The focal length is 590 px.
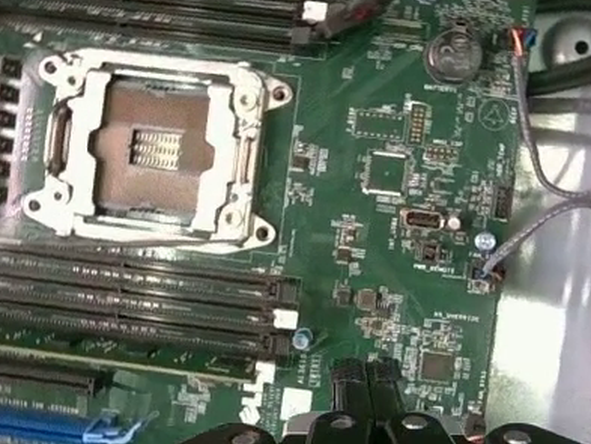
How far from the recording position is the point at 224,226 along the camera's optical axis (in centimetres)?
23.7

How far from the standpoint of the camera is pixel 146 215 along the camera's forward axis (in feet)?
0.796

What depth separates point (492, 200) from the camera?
0.756 ft

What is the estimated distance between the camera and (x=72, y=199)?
24.2cm

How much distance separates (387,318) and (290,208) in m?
0.058

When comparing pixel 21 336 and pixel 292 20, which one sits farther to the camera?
pixel 21 336

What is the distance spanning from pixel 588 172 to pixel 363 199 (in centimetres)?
9.8

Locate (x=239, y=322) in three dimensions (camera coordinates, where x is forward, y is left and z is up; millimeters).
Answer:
(238, 22, -40)

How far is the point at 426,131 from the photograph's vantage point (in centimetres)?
23.3

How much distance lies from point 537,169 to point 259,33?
12.0 cm

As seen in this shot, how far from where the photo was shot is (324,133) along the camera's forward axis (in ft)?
0.776

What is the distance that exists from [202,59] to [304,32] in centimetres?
4.7

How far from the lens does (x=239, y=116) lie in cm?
23.5

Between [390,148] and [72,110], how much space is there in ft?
0.423

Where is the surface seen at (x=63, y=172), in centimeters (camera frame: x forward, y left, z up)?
(24.5, 9.3, 2.0)

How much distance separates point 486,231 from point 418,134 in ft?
0.154

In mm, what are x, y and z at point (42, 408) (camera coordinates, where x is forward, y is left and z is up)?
(254, 104, -77)

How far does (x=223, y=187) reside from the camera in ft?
0.772

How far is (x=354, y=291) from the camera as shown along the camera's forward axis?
0.238 m
